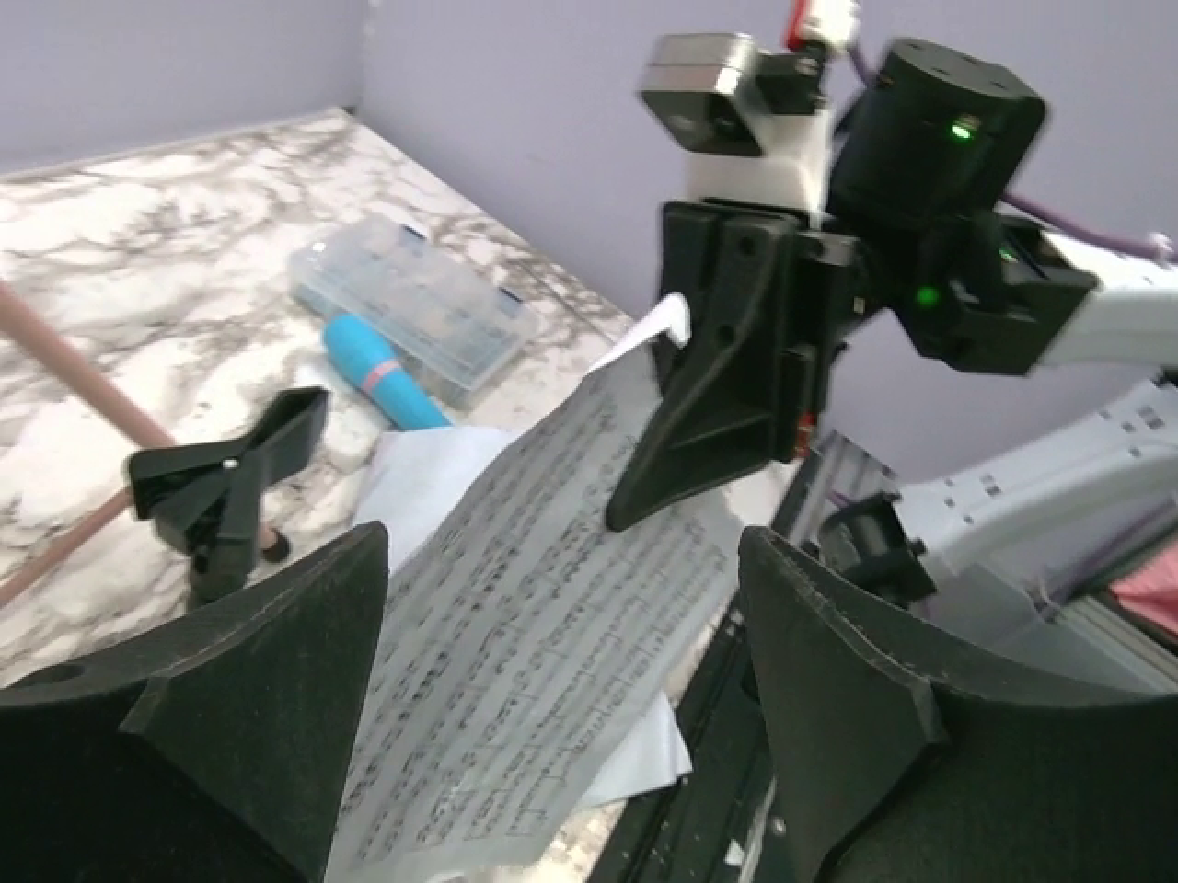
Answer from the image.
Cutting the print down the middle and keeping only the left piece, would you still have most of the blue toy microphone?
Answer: yes
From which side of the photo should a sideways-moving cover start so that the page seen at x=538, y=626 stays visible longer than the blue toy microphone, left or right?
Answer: left
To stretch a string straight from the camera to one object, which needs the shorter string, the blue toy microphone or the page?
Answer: the page
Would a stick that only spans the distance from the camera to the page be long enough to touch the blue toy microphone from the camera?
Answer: no
